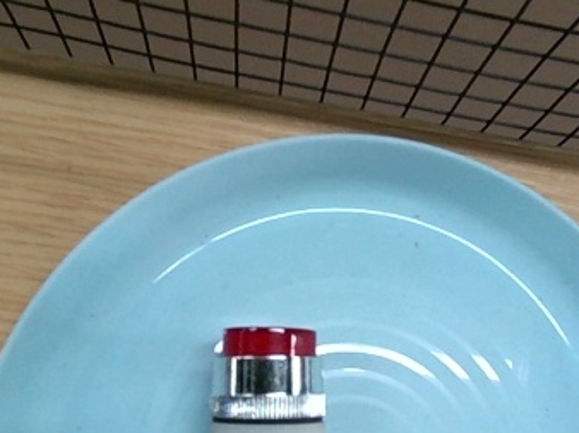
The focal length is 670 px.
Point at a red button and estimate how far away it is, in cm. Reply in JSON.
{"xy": [244, 341], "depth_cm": 15.5}
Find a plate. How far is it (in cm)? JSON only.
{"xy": [506, 387], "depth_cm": 18.3}
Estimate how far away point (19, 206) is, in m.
0.181
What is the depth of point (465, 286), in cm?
18.6
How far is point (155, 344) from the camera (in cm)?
17.4
